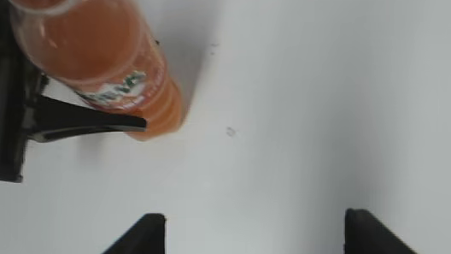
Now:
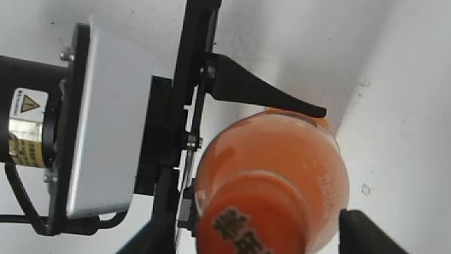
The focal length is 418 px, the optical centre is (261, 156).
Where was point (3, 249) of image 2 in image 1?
out of view
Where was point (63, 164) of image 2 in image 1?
out of view
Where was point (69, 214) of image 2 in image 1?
out of view
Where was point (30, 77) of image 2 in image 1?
out of view
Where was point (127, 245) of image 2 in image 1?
on the gripper
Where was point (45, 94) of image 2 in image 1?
out of view
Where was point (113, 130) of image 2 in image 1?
out of view
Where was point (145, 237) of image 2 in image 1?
on the gripper
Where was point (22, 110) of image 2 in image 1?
out of view
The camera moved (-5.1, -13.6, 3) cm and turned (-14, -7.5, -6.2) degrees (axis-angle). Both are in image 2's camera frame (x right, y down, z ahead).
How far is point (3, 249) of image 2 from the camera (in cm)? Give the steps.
Match in image 1: out of view, so can't triangulate
Estimated depth: about 39.5 cm
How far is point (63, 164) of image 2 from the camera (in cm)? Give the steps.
Match in image 1: out of view, so can't triangulate
Estimated depth: about 15.3 cm
